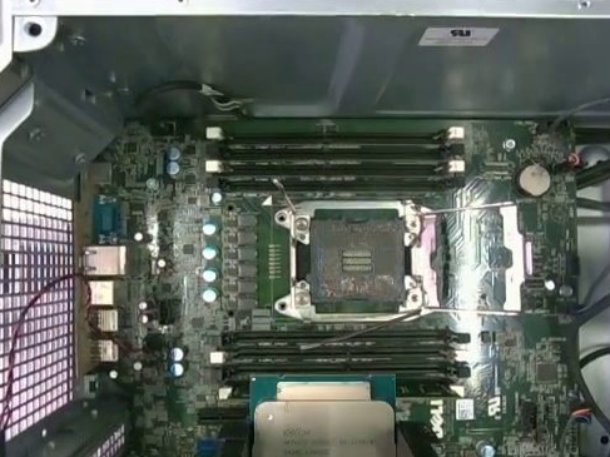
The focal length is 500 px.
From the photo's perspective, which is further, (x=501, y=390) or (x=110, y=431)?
(x=501, y=390)

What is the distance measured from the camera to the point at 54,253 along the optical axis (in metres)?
0.251

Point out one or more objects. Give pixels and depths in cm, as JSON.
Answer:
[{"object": "socket", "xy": [358, 262], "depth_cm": 31.3}, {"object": "motherboard", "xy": [526, 357], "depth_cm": 31.6}]

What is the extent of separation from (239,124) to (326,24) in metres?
0.143

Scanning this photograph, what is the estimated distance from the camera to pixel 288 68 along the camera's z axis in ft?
0.784

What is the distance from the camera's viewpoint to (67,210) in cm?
26.9

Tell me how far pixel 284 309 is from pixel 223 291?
41mm

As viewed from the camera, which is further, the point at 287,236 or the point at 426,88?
the point at 287,236

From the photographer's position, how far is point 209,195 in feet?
1.034

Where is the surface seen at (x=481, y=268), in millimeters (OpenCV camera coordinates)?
(113, 26, 319)

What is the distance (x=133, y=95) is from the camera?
27.2 cm

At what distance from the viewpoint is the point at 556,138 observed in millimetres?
326

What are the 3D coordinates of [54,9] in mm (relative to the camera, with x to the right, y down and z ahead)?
(-85, -74, 168)

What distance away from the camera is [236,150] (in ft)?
1.028

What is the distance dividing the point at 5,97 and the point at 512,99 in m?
0.260

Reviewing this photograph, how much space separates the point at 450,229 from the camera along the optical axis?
32.0cm

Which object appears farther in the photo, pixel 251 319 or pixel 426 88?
pixel 251 319

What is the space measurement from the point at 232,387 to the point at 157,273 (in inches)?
3.35
